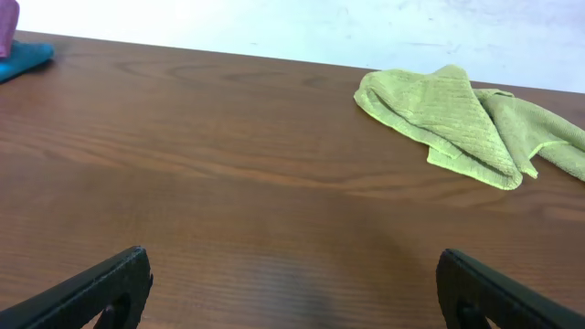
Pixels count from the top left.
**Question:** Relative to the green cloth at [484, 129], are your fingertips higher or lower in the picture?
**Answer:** lower

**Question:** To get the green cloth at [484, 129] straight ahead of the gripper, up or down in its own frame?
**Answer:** down

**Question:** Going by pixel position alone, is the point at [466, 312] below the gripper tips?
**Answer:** yes

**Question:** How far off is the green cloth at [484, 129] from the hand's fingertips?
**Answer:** approximately 14.6 inches

